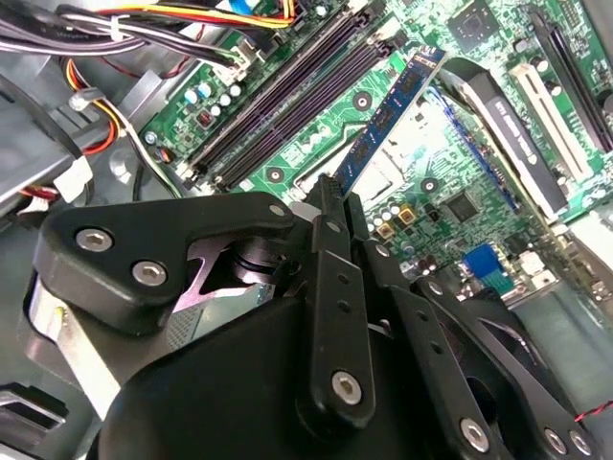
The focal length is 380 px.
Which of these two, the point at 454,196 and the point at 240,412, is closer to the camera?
the point at 240,412

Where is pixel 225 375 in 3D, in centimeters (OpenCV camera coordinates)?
(-1.4, 2.5, 6.5)

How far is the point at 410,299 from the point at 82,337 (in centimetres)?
7.6

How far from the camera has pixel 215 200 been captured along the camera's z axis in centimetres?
10.5

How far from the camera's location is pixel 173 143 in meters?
0.252

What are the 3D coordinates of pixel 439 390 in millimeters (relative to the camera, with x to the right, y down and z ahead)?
(26, 32, 73)

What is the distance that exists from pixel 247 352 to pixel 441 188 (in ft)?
0.735

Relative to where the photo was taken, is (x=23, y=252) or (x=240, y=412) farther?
(x=23, y=252)

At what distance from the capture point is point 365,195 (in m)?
0.260

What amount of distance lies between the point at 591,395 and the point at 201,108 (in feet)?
0.872

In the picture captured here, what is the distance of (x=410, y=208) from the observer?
0.268 m

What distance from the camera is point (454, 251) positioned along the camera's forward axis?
11.37 inches

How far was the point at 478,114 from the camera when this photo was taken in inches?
6.59

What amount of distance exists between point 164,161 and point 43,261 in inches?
7.48

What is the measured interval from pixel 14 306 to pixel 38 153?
0.114m

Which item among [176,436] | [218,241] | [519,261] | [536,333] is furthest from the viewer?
[519,261]

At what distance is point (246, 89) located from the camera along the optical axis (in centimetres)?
22.9

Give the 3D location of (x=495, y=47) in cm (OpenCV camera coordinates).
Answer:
(10.8, -10.2, 21.4)

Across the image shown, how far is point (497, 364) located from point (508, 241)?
0.207m

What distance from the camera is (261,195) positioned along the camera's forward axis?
120mm

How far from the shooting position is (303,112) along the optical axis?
233 millimetres

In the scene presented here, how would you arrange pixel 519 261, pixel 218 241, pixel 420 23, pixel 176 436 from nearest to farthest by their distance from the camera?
pixel 176 436 → pixel 218 241 → pixel 420 23 → pixel 519 261

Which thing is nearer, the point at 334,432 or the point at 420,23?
the point at 334,432
